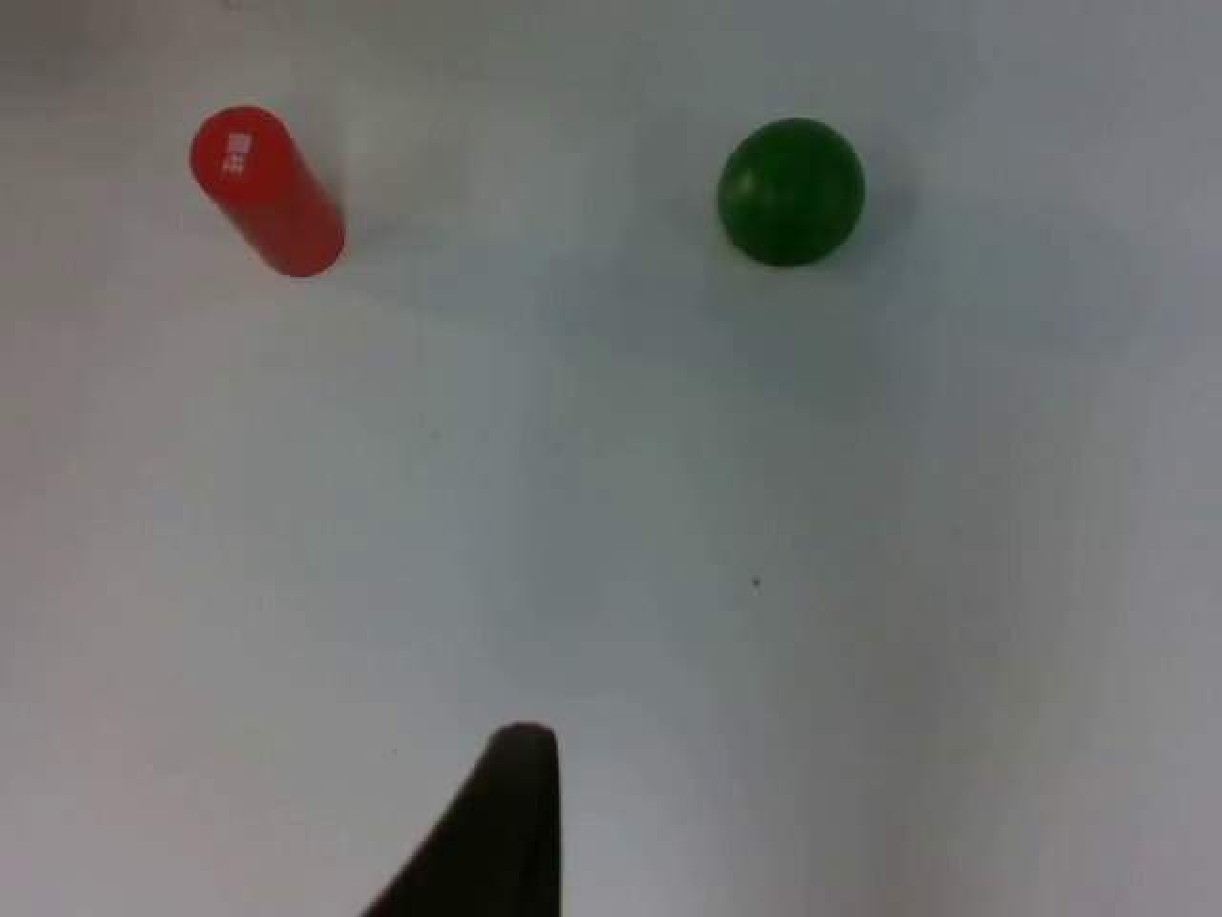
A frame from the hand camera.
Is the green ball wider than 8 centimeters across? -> no
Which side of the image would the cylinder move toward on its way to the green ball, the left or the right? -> right
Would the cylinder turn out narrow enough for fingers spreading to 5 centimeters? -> yes
